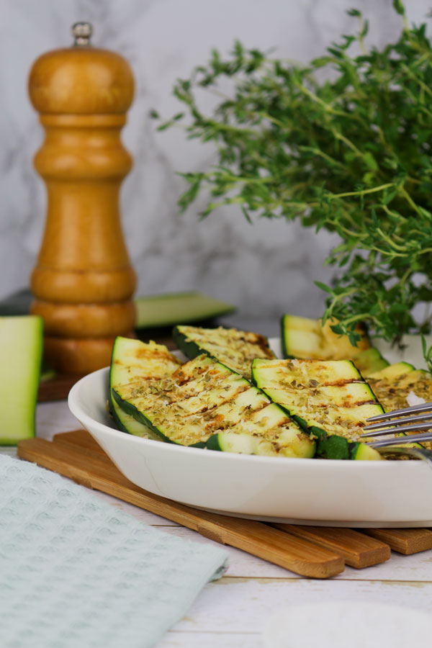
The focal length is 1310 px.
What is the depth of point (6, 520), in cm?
56.6
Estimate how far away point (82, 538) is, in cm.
55.5
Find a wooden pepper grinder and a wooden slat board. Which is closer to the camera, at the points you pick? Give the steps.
Wooden pepper grinder: at (83, 204), depth ~ 80.3 cm
Wooden slat board: at (182, 515), depth ~ 59.1 cm
Depths: 59.1 < 80.3
Closer: wooden slat board
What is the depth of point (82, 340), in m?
0.812
